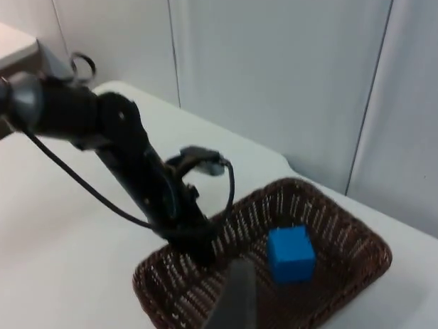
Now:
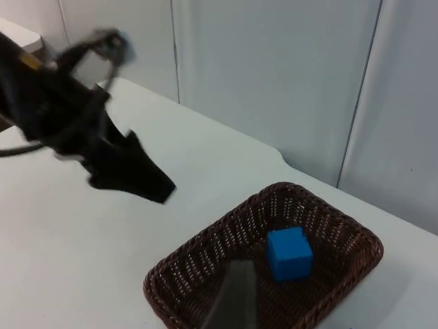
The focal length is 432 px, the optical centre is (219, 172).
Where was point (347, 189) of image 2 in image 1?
[356, 197]
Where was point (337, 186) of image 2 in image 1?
[346, 193]
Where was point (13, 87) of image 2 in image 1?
moved
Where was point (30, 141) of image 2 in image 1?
moved
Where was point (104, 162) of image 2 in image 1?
moved
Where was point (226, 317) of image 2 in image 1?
on the gripper
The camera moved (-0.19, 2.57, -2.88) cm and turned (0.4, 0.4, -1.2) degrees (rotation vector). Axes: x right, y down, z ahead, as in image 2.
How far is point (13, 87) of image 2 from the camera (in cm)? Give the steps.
Match in image 1: it moved, so can't triangulate
Depth: about 33.6 cm
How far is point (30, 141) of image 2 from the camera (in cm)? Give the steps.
Match in image 1: it moved, so can't triangulate
Depth: about 36.3 cm
